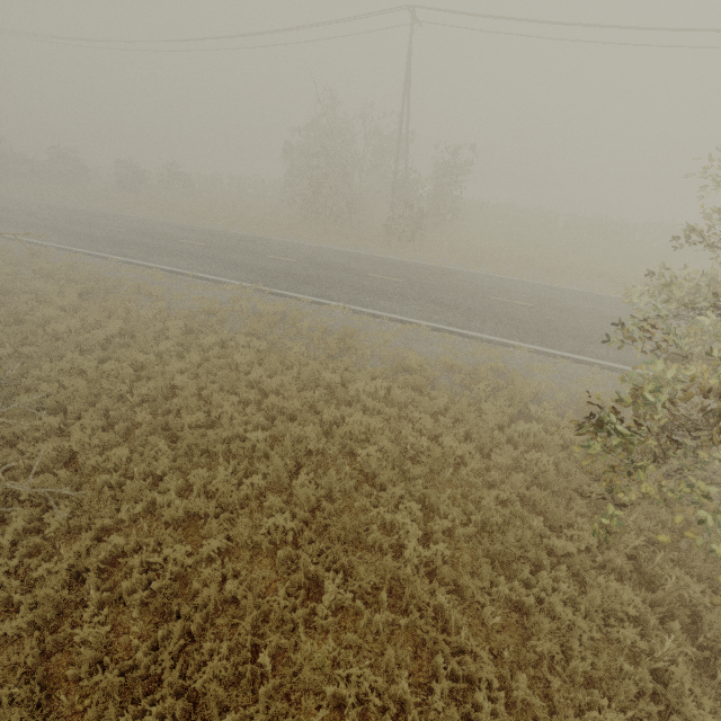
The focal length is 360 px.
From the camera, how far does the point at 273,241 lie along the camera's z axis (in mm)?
21953

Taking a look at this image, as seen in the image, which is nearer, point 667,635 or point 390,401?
point 667,635

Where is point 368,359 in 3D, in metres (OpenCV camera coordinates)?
(0.28, -0.02, 11.83)

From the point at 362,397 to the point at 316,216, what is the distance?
19.8 metres

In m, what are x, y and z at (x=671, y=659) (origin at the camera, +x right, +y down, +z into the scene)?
(4.72, 4.53, 5.46)

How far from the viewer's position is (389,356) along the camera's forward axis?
39.0 feet

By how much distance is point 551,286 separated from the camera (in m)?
17.9

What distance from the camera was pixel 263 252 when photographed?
64.8ft

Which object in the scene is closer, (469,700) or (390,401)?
(469,700)

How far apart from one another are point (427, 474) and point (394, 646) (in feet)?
11.2

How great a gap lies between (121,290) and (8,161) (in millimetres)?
34267

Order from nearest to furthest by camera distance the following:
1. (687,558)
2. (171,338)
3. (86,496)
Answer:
(687,558) < (86,496) < (171,338)

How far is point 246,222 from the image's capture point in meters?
25.7

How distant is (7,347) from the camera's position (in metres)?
10.7

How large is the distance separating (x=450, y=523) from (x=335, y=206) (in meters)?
23.5

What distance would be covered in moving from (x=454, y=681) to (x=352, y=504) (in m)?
3.21

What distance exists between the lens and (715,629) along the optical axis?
5605mm

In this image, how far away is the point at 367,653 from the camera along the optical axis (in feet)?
17.6

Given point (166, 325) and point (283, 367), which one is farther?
point (166, 325)

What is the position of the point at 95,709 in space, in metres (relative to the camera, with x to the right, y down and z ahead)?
(-3.30, 4.34, 4.49)

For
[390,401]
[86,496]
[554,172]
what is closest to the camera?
[86,496]
